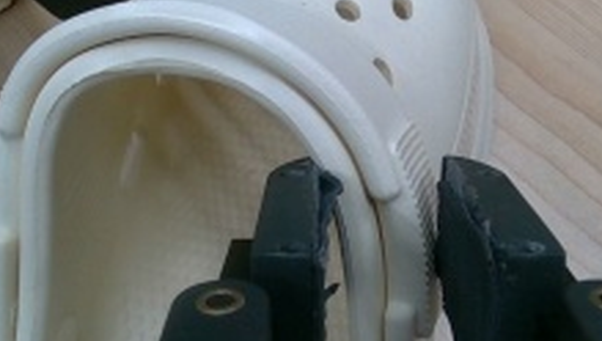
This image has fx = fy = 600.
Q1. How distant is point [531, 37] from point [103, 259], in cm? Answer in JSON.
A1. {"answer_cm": 15.8}

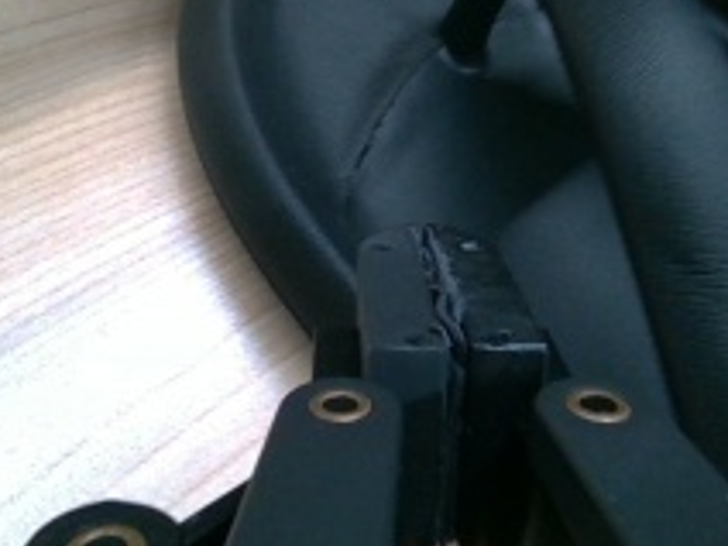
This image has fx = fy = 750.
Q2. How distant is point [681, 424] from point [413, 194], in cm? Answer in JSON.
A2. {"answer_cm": 6.5}

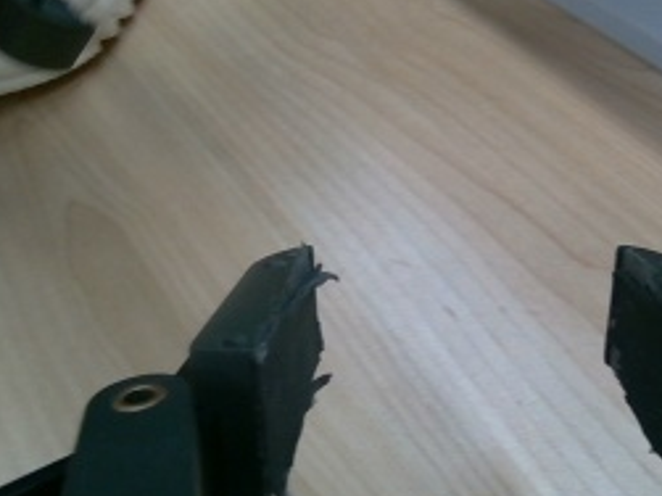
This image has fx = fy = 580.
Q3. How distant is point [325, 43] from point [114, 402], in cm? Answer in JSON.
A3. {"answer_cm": 22.4}

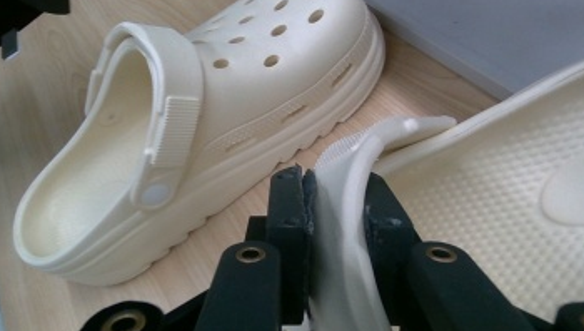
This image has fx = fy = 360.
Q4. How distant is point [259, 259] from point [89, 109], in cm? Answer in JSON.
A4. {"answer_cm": 21.0}

